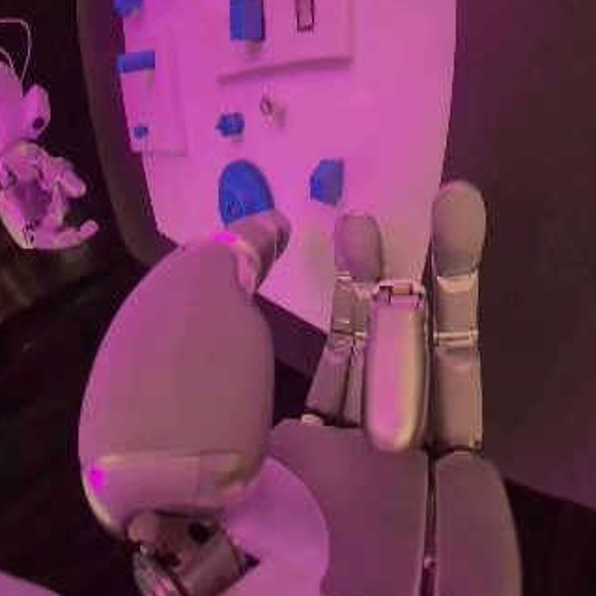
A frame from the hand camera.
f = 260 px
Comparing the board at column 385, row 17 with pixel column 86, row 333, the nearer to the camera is the board at column 385, row 17.
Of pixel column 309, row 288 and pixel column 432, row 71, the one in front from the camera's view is pixel column 432, row 71.
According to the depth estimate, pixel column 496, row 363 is 14.4cm from the camera.
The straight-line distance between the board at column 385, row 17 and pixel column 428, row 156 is 6.2cm.
